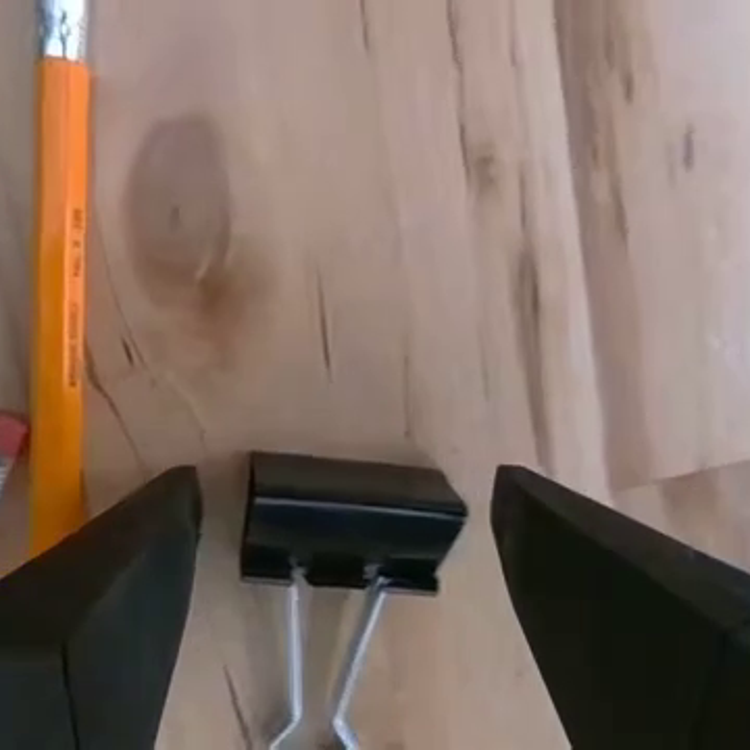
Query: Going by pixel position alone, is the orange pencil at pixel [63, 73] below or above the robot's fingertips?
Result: In the 2D image, the orange pencil at pixel [63, 73] is above the robot's fingertips.
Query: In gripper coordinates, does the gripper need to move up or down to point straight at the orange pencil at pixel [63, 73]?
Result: For pointing at the orange pencil at pixel [63, 73], the required vertical shift in the gripper's own frame is up.
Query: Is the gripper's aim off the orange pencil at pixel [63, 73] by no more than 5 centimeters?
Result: no
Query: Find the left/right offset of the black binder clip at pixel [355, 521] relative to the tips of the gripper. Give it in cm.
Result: 0.1 centimeters left, more or less.
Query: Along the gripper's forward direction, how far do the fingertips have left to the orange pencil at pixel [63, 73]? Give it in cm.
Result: The orange pencil at pixel [63, 73] is 0.9 centimeters ahead.
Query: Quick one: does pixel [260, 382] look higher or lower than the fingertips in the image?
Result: In the image, pixel [260, 382] appears higher than the fingertips.
